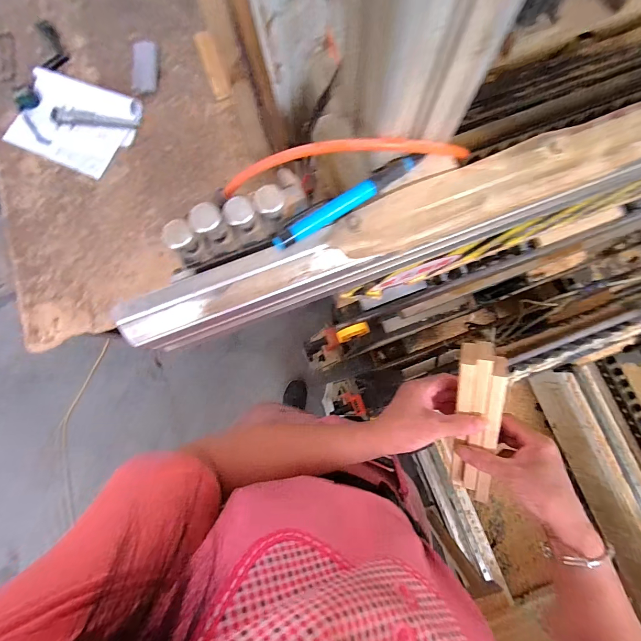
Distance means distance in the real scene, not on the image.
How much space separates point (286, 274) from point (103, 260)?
80.3 centimetres

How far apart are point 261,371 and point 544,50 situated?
4.170ft

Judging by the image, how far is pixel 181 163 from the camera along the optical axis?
879 mm

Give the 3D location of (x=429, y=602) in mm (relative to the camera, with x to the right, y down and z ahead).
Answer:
(70, 181, 206)

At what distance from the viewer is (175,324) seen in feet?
0.763

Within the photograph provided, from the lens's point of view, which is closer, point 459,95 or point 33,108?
point 459,95

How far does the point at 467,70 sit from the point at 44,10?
139.7 centimetres

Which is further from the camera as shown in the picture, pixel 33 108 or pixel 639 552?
pixel 639 552

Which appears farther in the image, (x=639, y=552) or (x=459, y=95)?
(x=639, y=552)

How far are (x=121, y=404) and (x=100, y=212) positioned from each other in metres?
0.879

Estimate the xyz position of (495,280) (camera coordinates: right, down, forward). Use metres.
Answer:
(0.333, -0.075, 0.614)

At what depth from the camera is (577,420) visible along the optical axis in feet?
3.503

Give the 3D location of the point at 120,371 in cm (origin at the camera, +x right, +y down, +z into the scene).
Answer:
(-85.8, 21.7, 138.1)

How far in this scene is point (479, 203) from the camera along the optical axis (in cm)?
23.3

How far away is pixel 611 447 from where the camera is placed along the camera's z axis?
3.344 feet

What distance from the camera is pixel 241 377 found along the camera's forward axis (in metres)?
1.427

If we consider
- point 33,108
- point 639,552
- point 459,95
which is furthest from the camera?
point 639,552

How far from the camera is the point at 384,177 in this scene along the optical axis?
8.87 inches

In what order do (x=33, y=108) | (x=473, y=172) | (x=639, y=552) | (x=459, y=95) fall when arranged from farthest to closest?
(x=639, y=552) → (x=33, y=108) → (x=473, y=172) → (x=459, y=95)

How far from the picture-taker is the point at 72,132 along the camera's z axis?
2.930 feet

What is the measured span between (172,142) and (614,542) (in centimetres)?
190.2

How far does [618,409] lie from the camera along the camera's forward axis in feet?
3.752

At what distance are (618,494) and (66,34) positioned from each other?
219.6 centimetres
